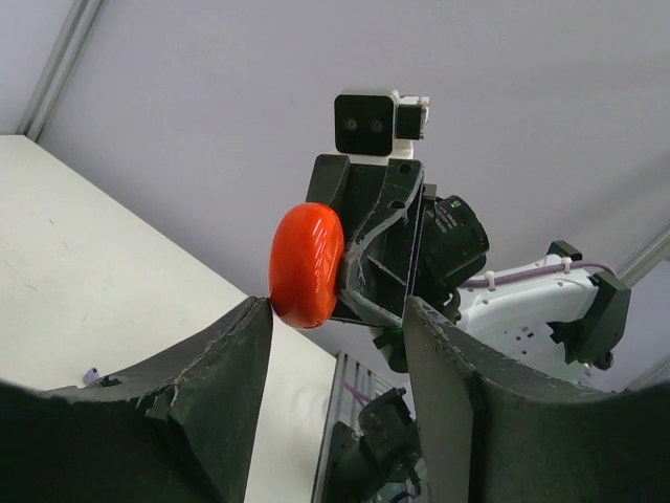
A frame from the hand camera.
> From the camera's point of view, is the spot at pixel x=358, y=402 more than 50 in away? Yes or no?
no
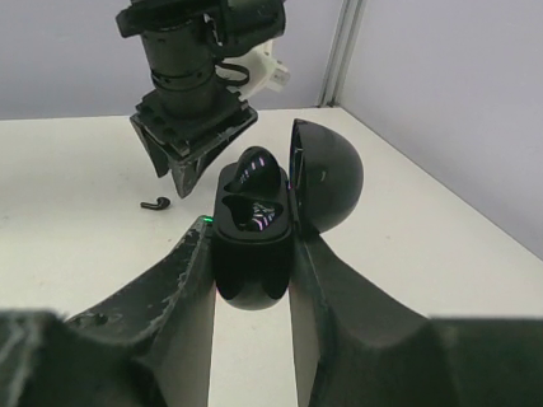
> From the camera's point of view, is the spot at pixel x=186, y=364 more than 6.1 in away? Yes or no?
no
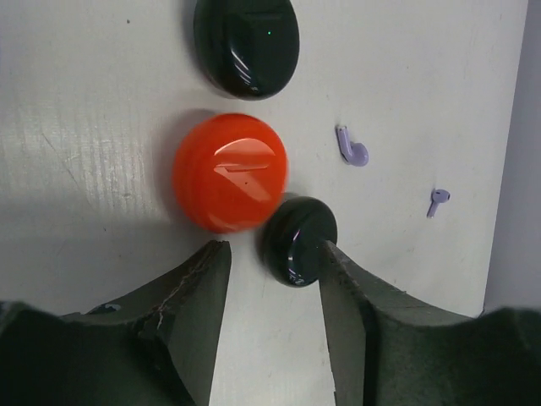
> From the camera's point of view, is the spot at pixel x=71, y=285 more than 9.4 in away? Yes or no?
no
